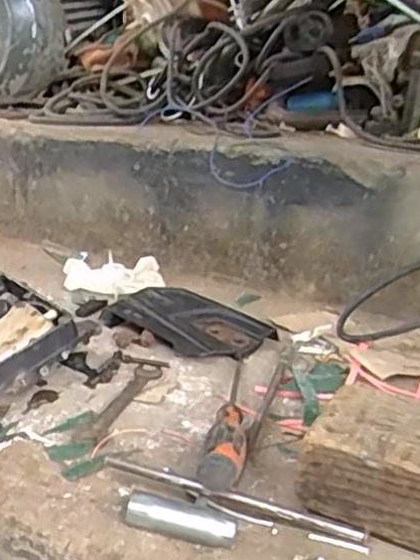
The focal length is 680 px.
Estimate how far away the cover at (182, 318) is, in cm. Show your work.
Opposite edges: (119, 297), (254, 353)
True span ≈ 15.4 cm
Apparent span = √((254 - 119)² + (353 - 297)²) = 146 px
Distance = focal length × true span / apparent span = 680 × 15.4 / 146 = 71.7 cm
